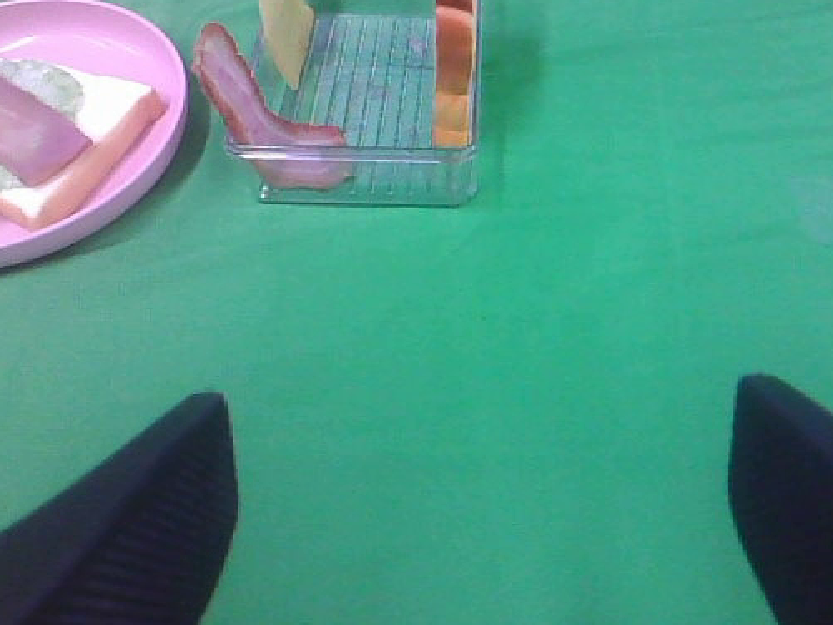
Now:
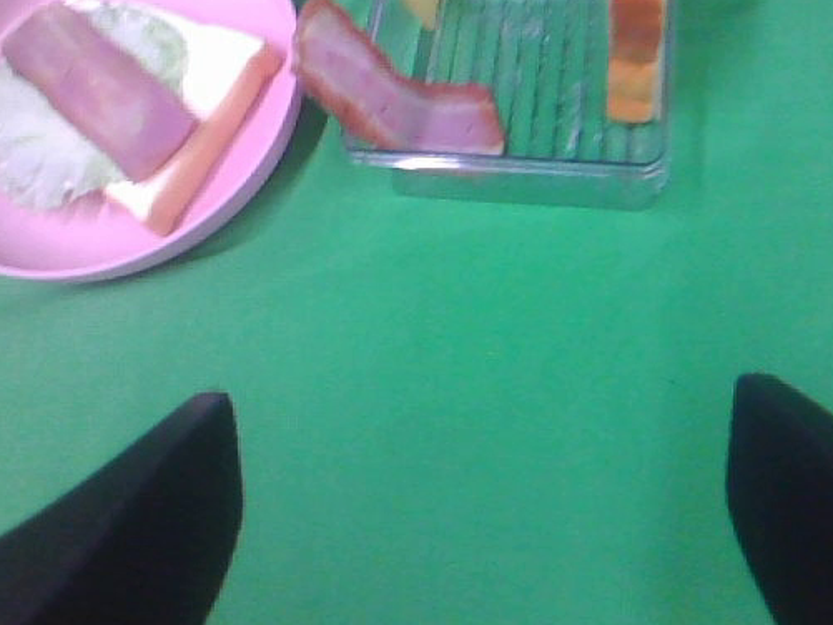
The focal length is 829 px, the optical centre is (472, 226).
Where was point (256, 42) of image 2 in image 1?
[146, 88]
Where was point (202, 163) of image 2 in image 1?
[91, 176]
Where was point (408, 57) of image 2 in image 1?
[276, 101]
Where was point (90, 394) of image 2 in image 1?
out of view
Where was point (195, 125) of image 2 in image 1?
[89, 143]
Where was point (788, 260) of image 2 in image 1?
[566, 236]
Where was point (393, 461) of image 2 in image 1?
[256, 392]
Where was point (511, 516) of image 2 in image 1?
[356, 423]
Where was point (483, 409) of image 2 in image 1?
[333, 349]
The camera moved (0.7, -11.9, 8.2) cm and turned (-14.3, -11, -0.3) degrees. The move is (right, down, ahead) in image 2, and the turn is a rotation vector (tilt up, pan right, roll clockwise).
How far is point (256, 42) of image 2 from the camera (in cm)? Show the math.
Same point in image 1: (146, 88)
Lens distortion: small
With the camera's turn undone = (146, 88) rotated by (14.3, 11, 0.3) degrees = (304, -126)
Shift in y = -126 - 42 = -168 px
Pixels from centre = -126 - 226 = -352 px
Depth = (focal length × move down - pixels from centre × move ahead) / shift = (829 × (-11.9) - (-352) × 8.2) / (-168) = (-9865.1 - (-2886.4)) / (-168) = -6978.7 / (-168) = 41.5 cm
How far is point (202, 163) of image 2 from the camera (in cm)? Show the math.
Same point in image 1: (91, 176)
Lens distortion: small
With the camera's turn undone = (91, 176) rotated by (14.3, 11, 0.3) degrees = (259, -31)
Shift in y = -31 - 163 = -194 px
Pixels from centre = -31 - 226 = -257 px
Depth = (focal length × move down - pixels from centre × move ahead) / shift = (829 × (-11.9) - (-257) × 8.2) / (-194) = (-9865.1 - (-2107.4)) / (-194) = -7757.7 / (-194) = 40.0 cm
